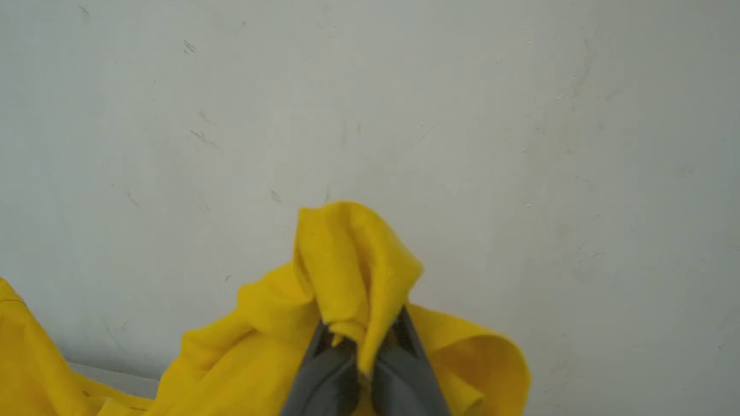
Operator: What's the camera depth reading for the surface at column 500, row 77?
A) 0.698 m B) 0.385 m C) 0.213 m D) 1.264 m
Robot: B
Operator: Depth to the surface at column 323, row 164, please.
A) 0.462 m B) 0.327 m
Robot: A
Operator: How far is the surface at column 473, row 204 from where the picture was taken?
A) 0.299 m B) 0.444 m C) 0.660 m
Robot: B
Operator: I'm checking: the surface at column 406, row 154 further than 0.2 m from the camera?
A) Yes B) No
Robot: A
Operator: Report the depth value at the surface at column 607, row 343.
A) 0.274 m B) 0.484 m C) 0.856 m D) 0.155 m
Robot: B
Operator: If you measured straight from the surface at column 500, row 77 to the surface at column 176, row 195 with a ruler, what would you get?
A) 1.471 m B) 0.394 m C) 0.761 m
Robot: B
